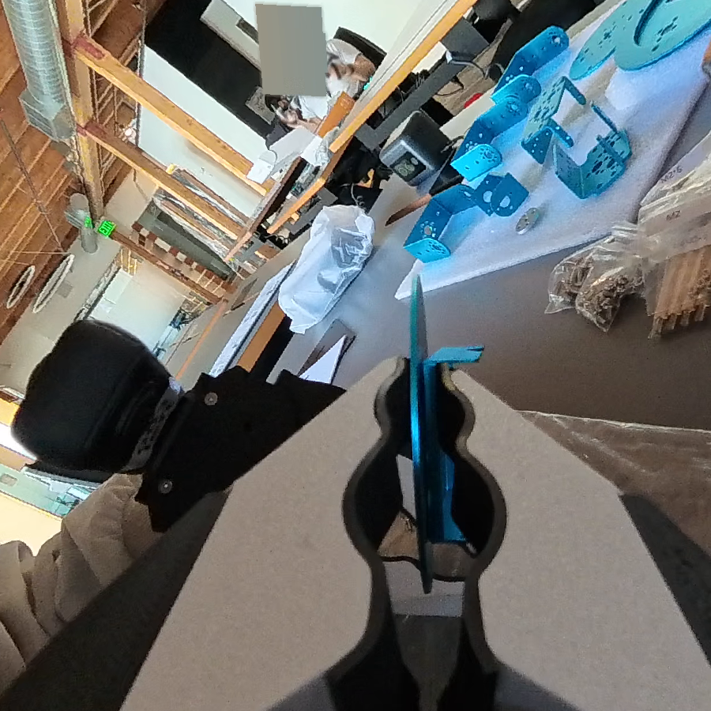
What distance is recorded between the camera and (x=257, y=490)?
96 mm

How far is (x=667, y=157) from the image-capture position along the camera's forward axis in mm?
343

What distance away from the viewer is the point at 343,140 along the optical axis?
2.520m

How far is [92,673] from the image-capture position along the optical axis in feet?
0.229

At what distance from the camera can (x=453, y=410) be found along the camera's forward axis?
121 mm

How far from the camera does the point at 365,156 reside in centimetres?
304.5

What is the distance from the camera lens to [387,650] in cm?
7.3

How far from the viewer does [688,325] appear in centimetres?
24.9

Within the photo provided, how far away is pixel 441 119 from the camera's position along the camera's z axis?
8.611 feet
